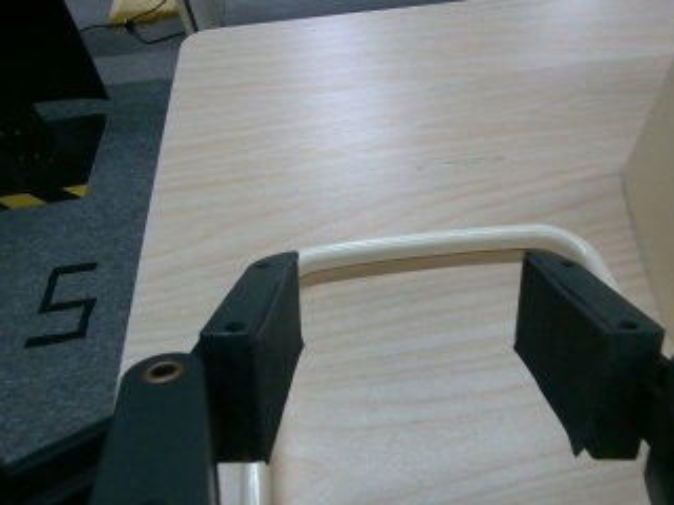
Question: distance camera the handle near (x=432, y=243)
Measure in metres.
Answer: 0.225 m

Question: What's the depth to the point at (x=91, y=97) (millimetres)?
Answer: 1279 mm

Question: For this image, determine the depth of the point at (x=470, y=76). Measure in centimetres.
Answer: 31.8 cm

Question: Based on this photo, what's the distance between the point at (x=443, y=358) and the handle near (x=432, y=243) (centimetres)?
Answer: 6.0 cm

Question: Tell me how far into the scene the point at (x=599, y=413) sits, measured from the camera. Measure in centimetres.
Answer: 7.0 cm

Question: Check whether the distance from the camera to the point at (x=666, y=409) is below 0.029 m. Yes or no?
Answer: no

